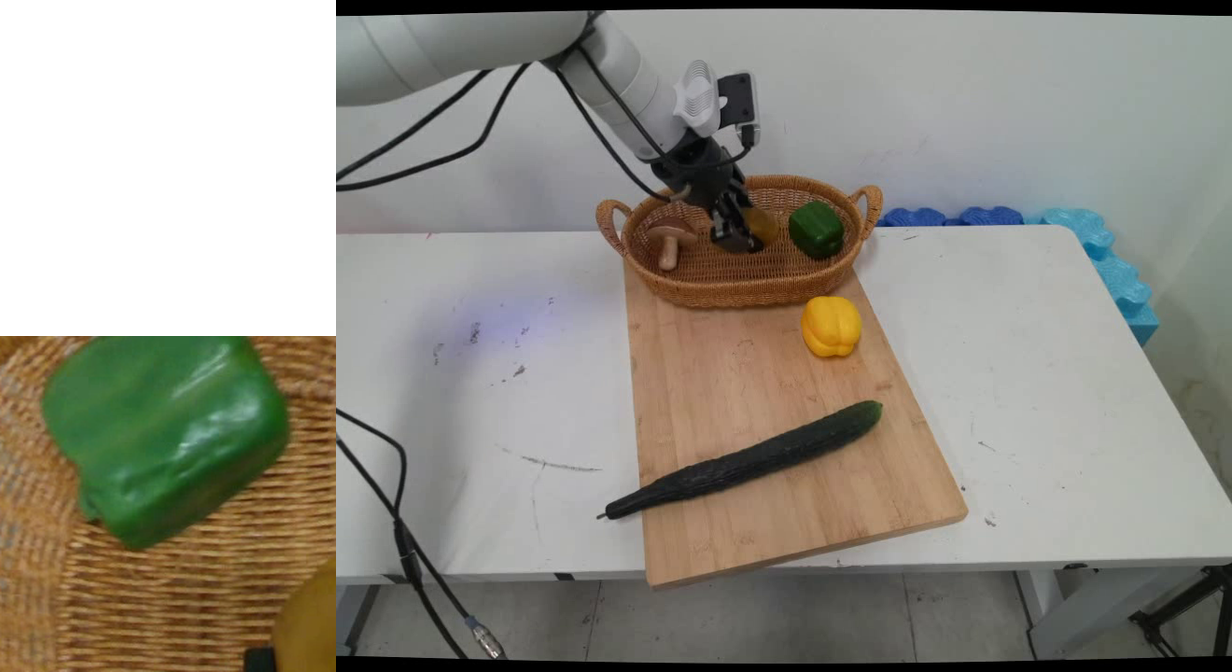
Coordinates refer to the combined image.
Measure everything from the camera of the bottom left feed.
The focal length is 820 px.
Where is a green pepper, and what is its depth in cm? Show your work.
Position in the image: (166, 418)
Opposite edges: (78, 470), (259, 361)
Size in the image = sqrt((259 - 78)^2 + (470 - 361)^2) = 211 px
True size ≈ 7.1 cm
Depth = focal length * true size / size in the image = 820 * 7.1 / 211 = 27.6 cm
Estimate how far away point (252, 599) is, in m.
0.319
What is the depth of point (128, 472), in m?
0.276
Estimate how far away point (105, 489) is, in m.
0.277
